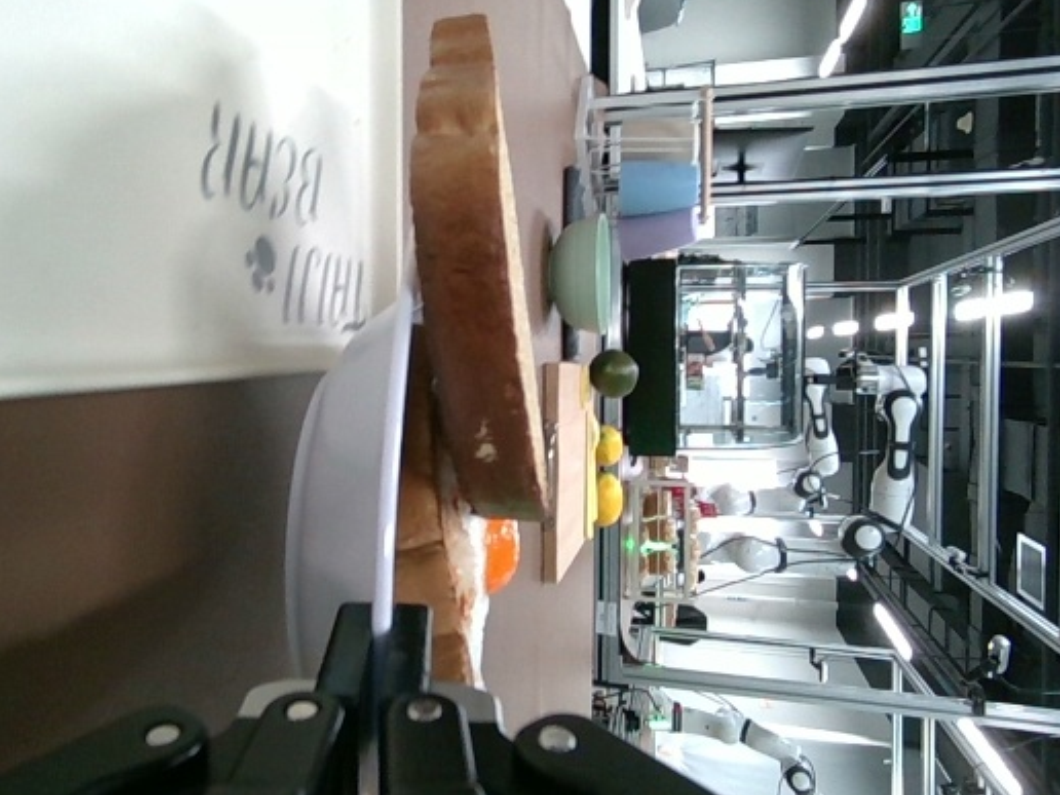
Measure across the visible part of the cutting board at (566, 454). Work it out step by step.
True size ≈ 23.9 cm
Edge pixels: (566, 362), (566, 572)
Size in pixels = 572 - 362 = 210 px
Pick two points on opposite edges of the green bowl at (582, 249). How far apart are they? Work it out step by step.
True size ≈ 11.5 cm
Edge pixels: (580, 220), (580, 327)
Size in pixels = 327 - 220 = 107 px
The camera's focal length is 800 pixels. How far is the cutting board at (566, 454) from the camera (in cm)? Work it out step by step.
Distance from the camera = focal length * true size / size in pixels = 800 * 23.9 / 210 = 91.0 cm
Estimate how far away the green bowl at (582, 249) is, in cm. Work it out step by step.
Distance from the camera = focal length * true size / size in pixels = 800 * 11.5 / 107 = 86.0 cm
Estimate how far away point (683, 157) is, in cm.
108.5
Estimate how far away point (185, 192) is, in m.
0.228
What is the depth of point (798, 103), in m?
1.207
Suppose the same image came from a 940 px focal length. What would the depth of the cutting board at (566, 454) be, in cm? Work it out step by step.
Distance from the camera = focal length * true size / size in pixels = 940 * 23.9 / 210 = 107.0 cm
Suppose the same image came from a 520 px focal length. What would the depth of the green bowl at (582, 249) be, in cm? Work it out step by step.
Distance from the camera = focal length * true size / size in pixels = 520 * 11.5 / 107 = 55.9 cm
